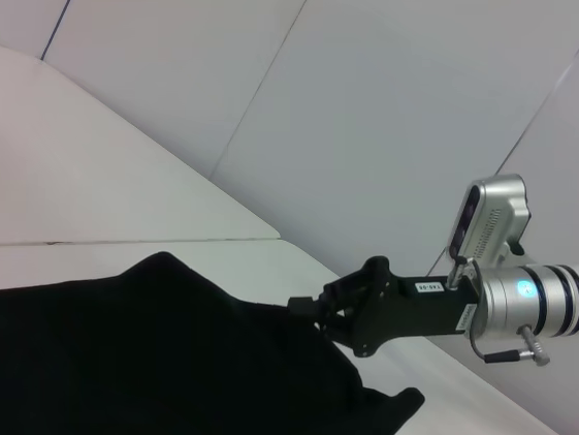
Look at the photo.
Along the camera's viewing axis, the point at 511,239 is 54 cm out.
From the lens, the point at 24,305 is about 40 cm away.
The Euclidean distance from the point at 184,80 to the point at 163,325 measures 63 cm.
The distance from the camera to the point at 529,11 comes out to 82 cm.
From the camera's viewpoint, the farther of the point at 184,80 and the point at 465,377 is the point at 184,80.
